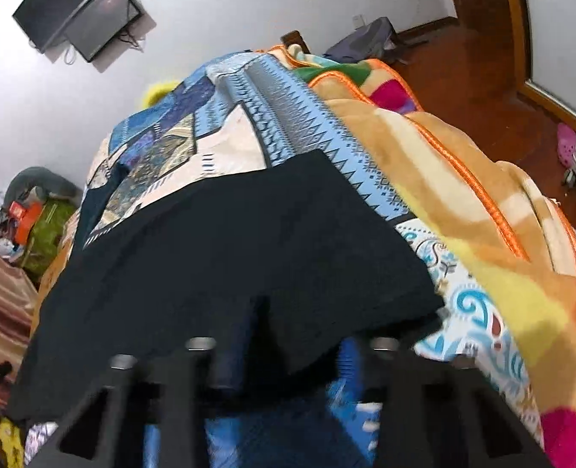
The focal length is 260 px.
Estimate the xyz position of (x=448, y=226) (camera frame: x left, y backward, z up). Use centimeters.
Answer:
(-10.6, -14.9, 0.5)

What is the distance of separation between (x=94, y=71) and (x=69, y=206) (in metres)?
0.936

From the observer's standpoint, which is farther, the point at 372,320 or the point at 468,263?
the point at 468,263

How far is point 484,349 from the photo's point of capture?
7.8 cm

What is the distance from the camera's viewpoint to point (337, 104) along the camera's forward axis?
10.01 inches

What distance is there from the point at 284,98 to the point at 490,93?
1121mm

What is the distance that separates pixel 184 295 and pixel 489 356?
14.9 cm

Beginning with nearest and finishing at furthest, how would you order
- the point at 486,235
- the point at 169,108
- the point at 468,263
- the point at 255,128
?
1. the point at 468,263
2. the point at 486,235
3. the point at 255,128
4. the point at 169,108

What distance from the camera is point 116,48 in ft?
2.979

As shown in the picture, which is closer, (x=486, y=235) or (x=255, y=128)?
(x=486, y=235)

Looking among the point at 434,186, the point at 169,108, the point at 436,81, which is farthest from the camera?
the point at 436,81

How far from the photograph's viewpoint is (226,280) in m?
0.129

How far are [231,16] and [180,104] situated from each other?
3.234 ft

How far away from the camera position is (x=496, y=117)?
0.716 m

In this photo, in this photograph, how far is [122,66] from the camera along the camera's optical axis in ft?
3.276

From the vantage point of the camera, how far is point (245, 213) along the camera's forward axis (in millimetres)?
153

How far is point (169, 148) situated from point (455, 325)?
40.4cm

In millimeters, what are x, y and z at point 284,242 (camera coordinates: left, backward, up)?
(2, -135, -5)

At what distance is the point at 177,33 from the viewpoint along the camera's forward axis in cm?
99.1

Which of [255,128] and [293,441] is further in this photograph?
[255,128]

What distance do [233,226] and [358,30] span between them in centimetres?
156.4

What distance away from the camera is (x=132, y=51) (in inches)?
37.93

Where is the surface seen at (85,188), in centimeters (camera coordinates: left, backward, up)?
(64.3, -64.1, 14.1)
